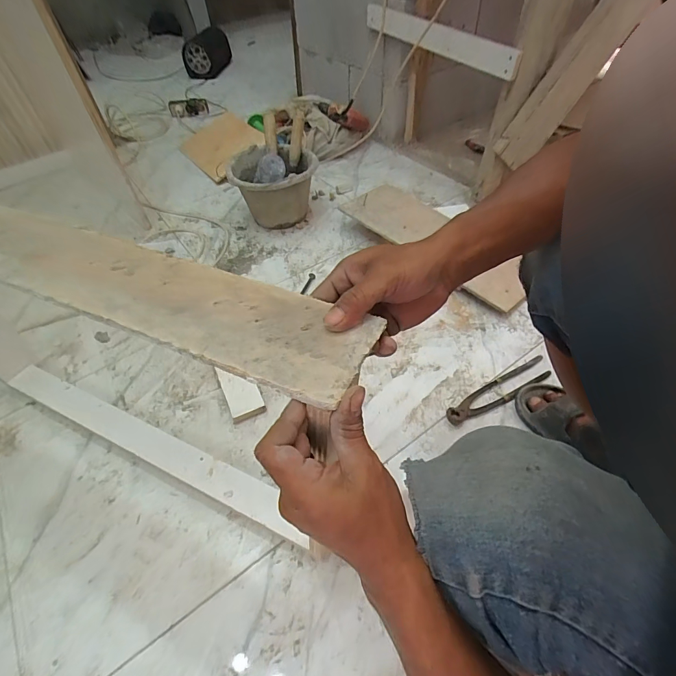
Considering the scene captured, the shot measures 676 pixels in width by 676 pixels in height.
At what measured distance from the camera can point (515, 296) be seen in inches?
31.28

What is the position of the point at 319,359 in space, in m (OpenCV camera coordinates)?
(-0.013, 0.015, 0.272)

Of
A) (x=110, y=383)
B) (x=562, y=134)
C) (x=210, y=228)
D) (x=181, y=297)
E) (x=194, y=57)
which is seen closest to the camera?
(x=181, y=297)

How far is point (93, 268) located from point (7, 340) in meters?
0.566

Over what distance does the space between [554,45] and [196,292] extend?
1.003m

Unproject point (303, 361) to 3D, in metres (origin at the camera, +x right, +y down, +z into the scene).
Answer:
(-0.024, 0.016, 0.271)

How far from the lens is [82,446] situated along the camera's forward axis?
26.08 inches

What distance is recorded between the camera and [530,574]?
0.200 metres

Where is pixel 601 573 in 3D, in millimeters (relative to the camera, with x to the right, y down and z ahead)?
(140, 125, 201)

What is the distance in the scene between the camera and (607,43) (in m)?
0.882

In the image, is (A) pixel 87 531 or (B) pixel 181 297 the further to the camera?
(A) pixel 87 531

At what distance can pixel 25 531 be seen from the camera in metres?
0.577

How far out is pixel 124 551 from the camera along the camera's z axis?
0.557 metres

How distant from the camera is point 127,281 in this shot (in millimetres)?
337

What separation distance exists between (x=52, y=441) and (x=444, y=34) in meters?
1.253

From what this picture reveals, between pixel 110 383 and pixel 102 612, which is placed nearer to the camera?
pixel 102 612

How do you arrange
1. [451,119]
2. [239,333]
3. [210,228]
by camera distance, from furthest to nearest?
[451,119], [210,228], [239,333]

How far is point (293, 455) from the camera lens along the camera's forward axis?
0.775 ft

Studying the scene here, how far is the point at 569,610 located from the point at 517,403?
50.7 centimetres

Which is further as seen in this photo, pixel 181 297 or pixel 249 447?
pixel 249 447

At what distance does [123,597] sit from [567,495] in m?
0.588

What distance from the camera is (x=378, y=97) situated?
3.828ft

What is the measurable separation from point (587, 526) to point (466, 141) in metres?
1.410
